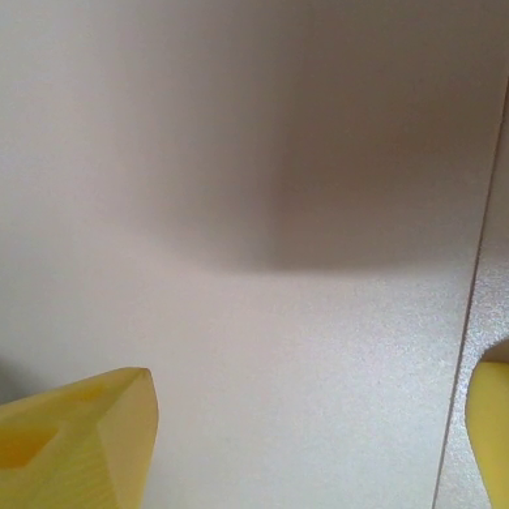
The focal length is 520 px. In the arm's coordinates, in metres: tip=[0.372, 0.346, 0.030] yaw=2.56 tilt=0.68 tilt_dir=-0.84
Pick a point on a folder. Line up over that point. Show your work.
Folder: pixel (213, 144)
Where the gripper would land: (358, 353)
Offset right in the image ≈ -0.037 m
Offset up in the image ≈ 0.039 m
Image right, in the arm's axes = (cos(yaw), sin(yaw)) = (cos(2.56), sin(2.56)) = (-0.836, 0.549)
Image up, in the arm's axes = (-sin(yaw), cos(yaw)) = (-0.549, -0.836)
Move = offset right × image right + offset up × image up = -0.037 × (-0.836, 0.549) + 0.039 × (-0.549, -0.836) = (0.010, -0.053) m
New position = tip + move = (0.372, 0.346) + (0.010, -0.053) = (0.382, 0.293) m
Length of the move = √(0.010² + (-0.053)²) = 0.054 m
Lined up already (within 0.02 m)? 0.054 ≥ 0.02, so no
